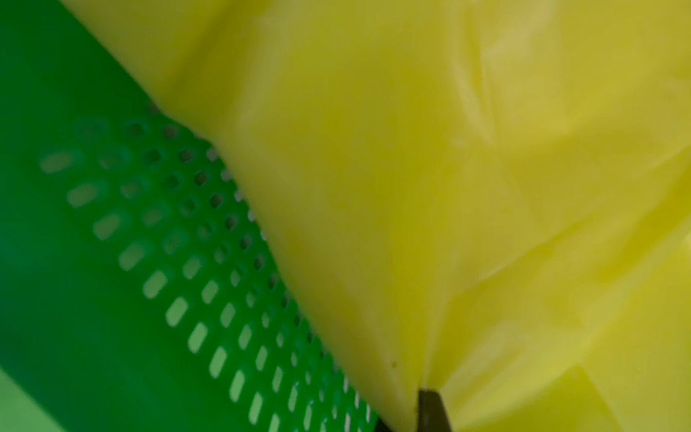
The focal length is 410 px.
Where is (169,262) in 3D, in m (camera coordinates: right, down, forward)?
(-0.042, 0.010, 0.113)

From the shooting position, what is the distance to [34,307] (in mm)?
90

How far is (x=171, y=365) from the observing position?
10.4cm

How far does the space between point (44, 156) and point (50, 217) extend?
13 millimetres

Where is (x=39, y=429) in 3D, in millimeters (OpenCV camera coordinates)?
(-98, 65, 164)

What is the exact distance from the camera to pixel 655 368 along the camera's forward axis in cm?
13.1

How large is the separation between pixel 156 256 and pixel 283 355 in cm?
4.6

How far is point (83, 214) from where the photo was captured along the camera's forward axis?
10.0cm

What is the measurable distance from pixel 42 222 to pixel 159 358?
3.4cm

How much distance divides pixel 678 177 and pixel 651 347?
58 mm

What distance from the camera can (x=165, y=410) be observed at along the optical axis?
0.100m

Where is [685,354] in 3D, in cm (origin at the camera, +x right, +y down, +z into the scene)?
(11.8, 4.6, 12.8)

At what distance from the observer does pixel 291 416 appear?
0.125 m

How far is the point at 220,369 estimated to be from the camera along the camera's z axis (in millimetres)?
113

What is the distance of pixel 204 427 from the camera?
0.343 ft

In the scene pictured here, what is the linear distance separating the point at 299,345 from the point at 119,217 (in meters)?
0.062

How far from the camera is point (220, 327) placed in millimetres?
118

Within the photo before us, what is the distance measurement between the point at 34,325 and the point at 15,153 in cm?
3.1
